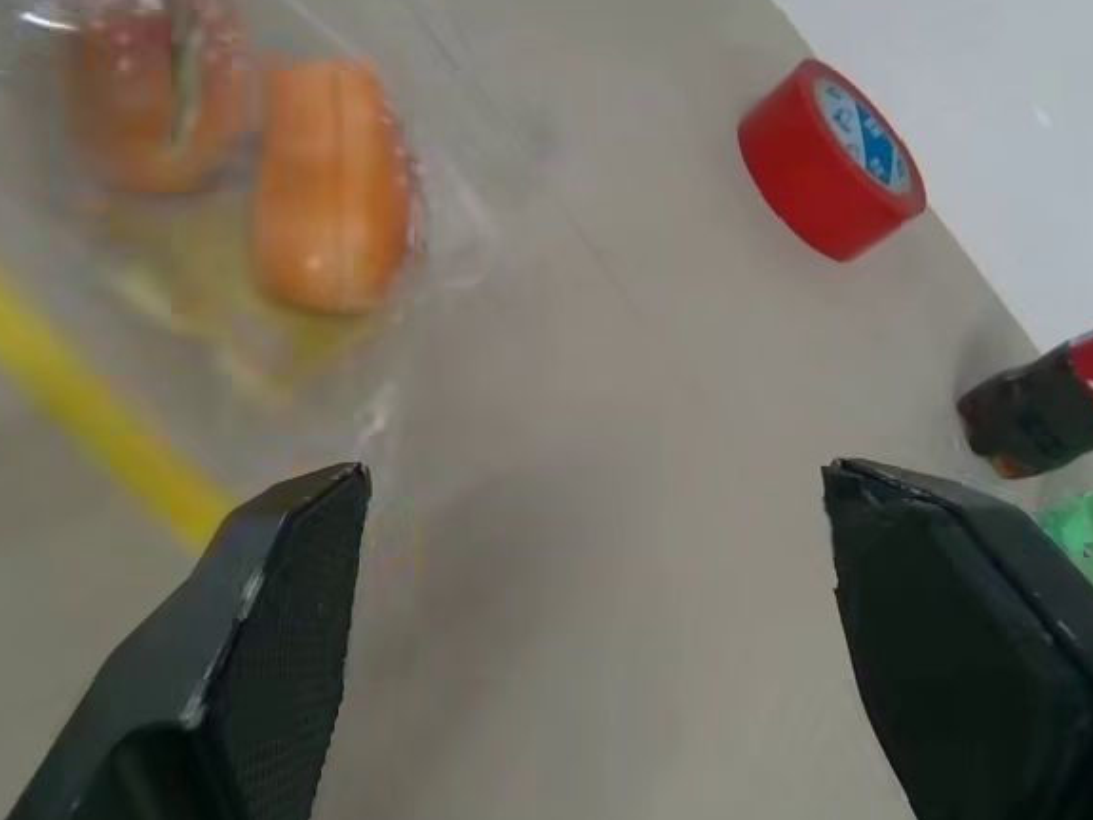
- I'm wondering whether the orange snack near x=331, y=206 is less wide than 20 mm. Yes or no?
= No
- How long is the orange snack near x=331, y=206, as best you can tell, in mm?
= 69
